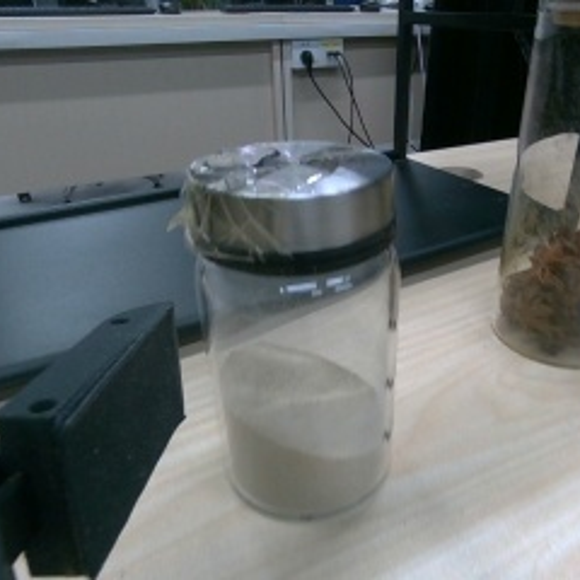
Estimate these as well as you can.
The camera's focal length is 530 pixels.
Would the jar at x=291, y=211 make it through a 2.5cm-wide passage?
No.
How much length does the jar at x=291, y=211 have, in centimeters? Reply in plain English.
Best guess, 11.2cm.
